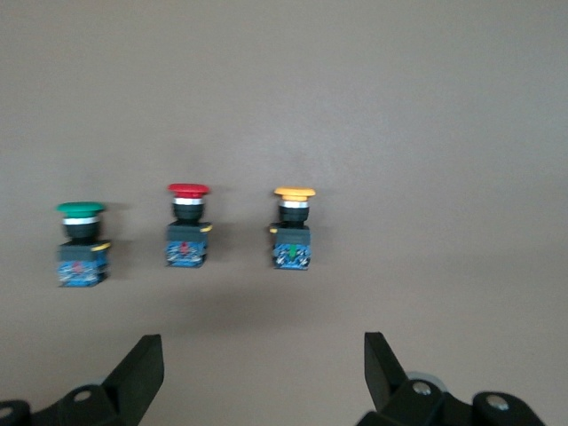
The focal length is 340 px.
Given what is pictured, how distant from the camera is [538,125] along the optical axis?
14.16 inches

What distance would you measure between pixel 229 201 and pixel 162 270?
0.099 meters

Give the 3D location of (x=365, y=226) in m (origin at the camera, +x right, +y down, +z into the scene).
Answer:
(0.083, 0.013, 0.360)

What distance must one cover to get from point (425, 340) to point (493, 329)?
0.254 ft

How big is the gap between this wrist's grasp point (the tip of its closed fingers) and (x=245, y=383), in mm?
239

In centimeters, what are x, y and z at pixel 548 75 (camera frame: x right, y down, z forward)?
(27.3, -14.5, 35.5)

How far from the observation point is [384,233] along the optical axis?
361mm

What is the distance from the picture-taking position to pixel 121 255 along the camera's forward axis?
34.8 centimetres

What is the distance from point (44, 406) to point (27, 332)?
0.082 metres

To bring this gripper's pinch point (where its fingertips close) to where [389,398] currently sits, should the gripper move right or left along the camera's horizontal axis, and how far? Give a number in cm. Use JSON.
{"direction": "right", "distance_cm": 4.4}

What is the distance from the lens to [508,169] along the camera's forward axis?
36.2 centimetres

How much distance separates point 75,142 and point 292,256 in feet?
0.790

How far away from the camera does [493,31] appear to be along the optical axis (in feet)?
1.141

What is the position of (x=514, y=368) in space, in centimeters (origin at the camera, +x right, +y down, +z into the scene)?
(25.7, 17.4, 38.3)

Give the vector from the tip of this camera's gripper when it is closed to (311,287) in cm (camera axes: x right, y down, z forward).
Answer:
(3.7, 1.8, 19.8)

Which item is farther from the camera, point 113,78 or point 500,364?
point 500,364

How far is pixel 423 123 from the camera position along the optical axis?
35.3cm

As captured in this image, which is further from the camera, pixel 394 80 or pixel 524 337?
pixel 524 337

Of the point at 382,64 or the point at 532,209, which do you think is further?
the point at 532,209

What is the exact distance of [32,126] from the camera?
33.2 cm

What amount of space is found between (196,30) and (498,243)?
0.382 metres

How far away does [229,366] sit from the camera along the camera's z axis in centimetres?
36.4

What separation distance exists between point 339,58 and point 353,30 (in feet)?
0.100

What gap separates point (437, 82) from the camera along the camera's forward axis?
350mm

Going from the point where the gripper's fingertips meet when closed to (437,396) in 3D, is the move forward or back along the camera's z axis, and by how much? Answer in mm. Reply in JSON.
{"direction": "back", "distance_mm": 64}
